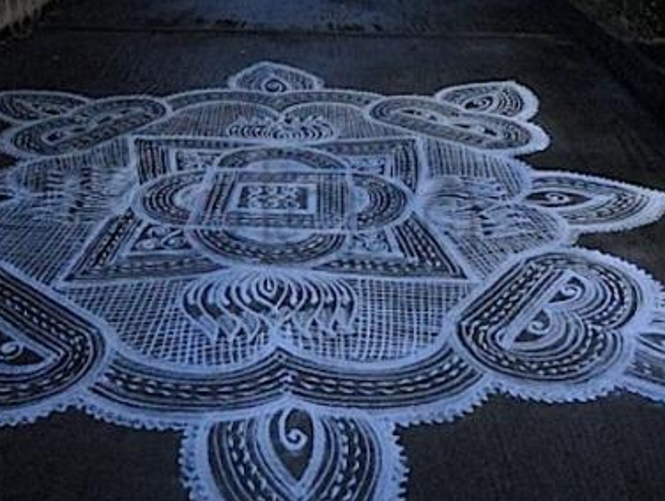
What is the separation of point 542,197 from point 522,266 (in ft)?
1.98

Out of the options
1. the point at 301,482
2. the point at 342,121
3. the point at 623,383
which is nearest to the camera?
the point at 301,482

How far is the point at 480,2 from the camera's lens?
6433 millimetres

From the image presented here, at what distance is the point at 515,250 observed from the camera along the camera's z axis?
2.70 m

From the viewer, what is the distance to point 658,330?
2.33 meters

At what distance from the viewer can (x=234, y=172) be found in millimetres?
3133

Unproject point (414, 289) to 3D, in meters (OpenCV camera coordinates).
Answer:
(0.26, 0.12, 2.44)

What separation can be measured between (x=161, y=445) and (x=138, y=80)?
9.37 feet

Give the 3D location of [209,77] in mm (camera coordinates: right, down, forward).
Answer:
(-712, -1004, 4261)

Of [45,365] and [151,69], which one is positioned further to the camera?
[151,69]

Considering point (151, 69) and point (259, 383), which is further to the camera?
point (151, 69)

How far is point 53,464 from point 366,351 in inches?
34.6

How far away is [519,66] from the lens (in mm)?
4730

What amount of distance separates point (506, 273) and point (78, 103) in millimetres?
2422

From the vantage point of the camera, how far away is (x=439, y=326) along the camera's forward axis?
2.28 m

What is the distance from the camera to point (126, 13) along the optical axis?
5566 mm

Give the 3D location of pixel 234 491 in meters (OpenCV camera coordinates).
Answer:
(-0.22, 0.54, 1.71)

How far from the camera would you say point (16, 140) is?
10.9 feet

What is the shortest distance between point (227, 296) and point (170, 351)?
1.00ft

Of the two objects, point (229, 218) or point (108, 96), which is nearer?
point (229, 218)

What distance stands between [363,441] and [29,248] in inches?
54.2

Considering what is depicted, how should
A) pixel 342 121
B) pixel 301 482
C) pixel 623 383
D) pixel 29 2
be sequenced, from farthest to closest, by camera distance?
1. pixel 29 2
2. pixel 342 121
3. pixel 623 383
4. pixel 301 482

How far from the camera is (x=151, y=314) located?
2.23 metres
